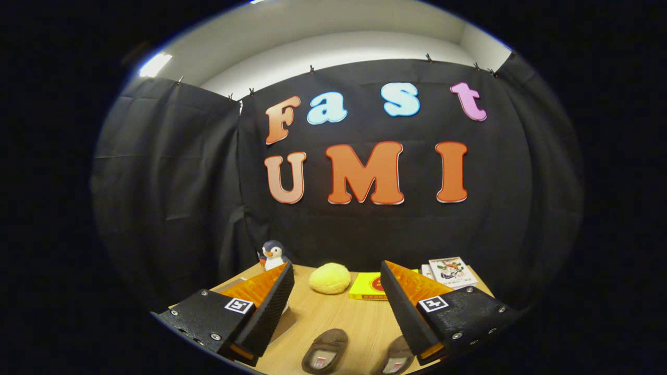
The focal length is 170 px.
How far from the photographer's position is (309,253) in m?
0.96

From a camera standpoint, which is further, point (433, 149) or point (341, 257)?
point (341, 257)

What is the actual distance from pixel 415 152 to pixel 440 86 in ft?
1.61

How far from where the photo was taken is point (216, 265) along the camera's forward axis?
2.935 ft

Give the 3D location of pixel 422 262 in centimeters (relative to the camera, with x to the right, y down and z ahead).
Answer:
(42.9, 39.5, 72.8)

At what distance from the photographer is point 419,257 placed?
2.411ft

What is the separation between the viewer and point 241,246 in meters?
1.04

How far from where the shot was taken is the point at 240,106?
1.14 metres

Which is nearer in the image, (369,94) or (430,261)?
(430,261)

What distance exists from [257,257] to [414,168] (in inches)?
48.55

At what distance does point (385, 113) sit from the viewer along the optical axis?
72.8 cm

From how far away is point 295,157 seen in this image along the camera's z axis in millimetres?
928

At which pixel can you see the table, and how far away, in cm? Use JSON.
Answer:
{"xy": [359, 320], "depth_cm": 41.7}

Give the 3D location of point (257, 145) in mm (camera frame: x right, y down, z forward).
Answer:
(-564, -394, 1051)

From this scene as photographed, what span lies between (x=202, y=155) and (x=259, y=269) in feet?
3.07

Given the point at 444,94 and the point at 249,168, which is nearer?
the point at 444,94

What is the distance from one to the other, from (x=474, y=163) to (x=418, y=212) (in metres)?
0.40

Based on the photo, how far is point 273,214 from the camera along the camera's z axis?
1050 millimetres
